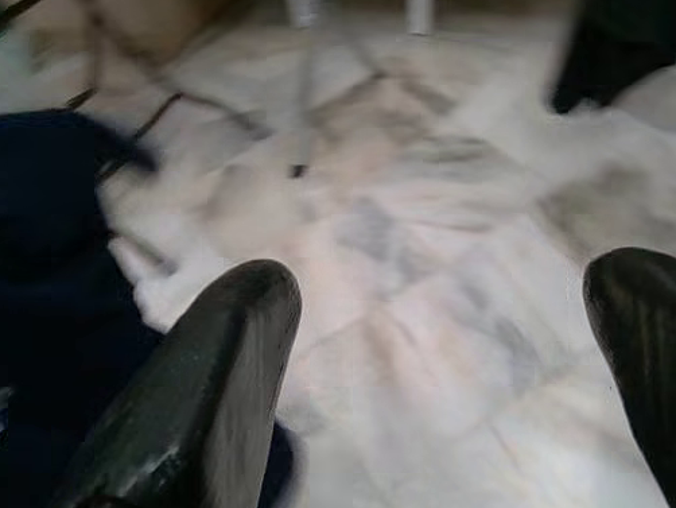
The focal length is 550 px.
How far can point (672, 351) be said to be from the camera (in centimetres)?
7.2

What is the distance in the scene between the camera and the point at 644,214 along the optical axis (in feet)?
3.292

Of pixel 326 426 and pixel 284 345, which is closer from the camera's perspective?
pixel 284 345

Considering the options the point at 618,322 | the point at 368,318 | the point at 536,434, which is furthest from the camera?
the point at 368,318

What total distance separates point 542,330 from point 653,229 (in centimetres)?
31.3

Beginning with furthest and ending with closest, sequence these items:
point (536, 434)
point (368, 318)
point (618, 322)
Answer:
point (368, 318) → point (536, 434) → point (618, 322)

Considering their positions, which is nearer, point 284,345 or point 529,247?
point 284,345

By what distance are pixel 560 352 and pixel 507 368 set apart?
0.299ft

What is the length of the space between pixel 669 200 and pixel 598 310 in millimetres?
1102

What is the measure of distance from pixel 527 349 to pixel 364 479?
1.081ft

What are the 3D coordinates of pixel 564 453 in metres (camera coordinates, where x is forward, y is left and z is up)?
(0.752, -0.323, -0.284)

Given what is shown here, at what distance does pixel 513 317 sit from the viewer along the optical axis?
905 mm

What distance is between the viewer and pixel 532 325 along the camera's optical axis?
88.8 cm

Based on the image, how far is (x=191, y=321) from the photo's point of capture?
7.3 centimetres

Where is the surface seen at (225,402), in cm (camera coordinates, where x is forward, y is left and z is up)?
(6.3, 1.3, -1.7)

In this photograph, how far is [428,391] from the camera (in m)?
0.845

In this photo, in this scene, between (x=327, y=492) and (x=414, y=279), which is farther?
(x=414, y=279)

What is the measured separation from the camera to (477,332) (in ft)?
2.943

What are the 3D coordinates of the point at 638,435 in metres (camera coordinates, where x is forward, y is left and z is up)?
(0.082, -0.047, -0.028)

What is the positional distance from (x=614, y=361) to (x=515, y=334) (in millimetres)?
839

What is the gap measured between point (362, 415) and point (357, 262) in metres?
0.310

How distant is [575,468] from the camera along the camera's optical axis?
737 mm

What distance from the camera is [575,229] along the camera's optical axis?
1008 millimetres
